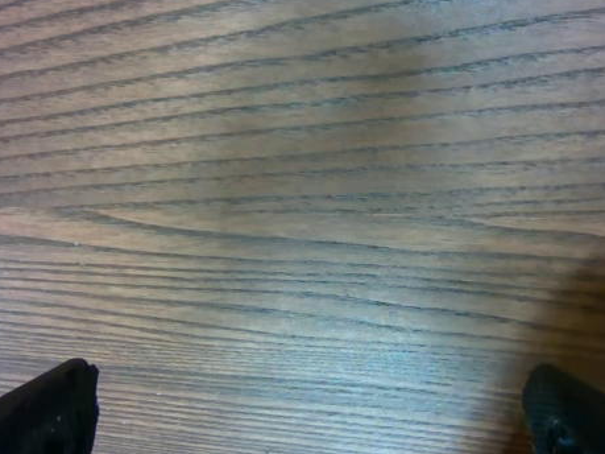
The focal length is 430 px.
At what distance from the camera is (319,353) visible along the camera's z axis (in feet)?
0.565

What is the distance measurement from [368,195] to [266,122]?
1.66 inches

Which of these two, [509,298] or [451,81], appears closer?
[451,81]

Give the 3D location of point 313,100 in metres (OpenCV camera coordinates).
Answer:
(0.004, -0.041, 0.138)

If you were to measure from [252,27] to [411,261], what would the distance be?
0.094m

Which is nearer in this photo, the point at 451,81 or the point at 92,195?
the point at 451,81

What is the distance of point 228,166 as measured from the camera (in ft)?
0.496

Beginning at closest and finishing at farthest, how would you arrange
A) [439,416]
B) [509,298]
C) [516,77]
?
[516,77] → [509,298] → [439,416]

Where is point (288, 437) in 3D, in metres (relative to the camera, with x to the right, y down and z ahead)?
(-0.006, 0.094, 0.191)

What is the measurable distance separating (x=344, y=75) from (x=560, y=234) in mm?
89

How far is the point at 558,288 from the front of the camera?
14.5cm

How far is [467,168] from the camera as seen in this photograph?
0.137m

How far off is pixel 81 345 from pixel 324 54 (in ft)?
0.526

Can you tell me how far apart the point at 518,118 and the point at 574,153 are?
21mm

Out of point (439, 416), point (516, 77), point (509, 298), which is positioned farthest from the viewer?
point (439, 416)

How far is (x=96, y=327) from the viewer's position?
7.36 inches

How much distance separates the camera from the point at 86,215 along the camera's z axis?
0.552ft

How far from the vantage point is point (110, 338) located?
18.8 centimetres

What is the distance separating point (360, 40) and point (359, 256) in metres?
0.072

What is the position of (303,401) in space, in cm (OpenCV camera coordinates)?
(0.1, 7.5, 18.2)

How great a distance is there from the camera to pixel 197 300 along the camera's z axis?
0.569ft

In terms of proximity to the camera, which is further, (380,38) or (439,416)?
(439,416)

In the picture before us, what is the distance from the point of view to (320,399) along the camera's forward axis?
0.592ft
